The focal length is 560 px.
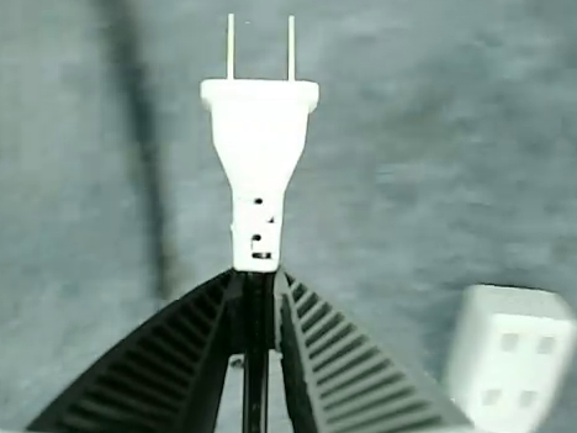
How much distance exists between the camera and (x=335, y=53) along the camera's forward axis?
0.145m

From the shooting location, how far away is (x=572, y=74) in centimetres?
14.9

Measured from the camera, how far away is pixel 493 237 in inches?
6.84

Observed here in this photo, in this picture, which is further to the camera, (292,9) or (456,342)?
(456,342)

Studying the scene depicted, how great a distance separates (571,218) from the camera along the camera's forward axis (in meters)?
0.172

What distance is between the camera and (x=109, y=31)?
14.4 cm

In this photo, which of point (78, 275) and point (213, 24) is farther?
point (78, 275)

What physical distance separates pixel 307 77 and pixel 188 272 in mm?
74

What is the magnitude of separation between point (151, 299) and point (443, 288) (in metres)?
0.096

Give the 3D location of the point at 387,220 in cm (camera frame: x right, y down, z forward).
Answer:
(3.0, 0.1, 17.0)

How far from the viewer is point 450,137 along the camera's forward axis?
0.157 m

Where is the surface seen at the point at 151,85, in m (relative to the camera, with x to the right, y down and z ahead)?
(-0.038, -0.036, 0.151)

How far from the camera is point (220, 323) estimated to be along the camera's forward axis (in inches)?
4.44

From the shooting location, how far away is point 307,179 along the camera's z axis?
16.4cm

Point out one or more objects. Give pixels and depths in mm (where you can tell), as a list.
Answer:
- white plug [259, 152]
- outlet socket [512, 355]: 190 mm

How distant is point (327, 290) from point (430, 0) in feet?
0.302
